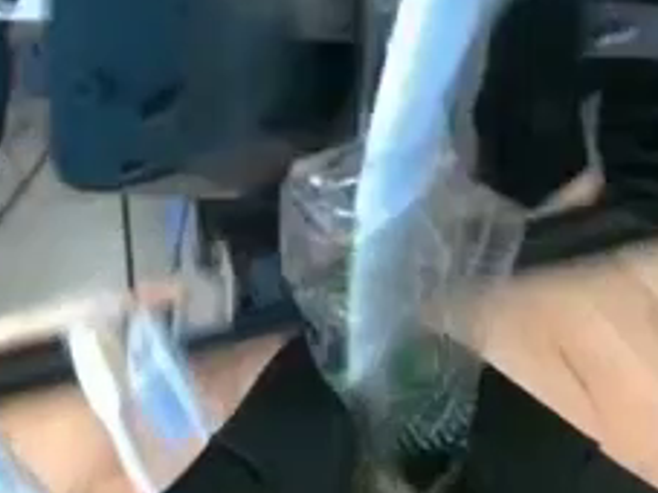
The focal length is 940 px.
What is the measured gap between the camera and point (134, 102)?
133 millimetres

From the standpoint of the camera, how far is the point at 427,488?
8.8cm

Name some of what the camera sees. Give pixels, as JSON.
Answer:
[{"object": "wrapped toothbrush", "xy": [471, 50]}]

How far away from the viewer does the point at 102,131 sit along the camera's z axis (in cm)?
13.4

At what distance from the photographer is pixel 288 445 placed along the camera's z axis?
3.02 inches

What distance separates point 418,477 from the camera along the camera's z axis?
0.292ft

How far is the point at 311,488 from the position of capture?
0.229 feet

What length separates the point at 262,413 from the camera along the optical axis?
0.272ft

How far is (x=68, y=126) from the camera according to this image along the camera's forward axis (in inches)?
5.22
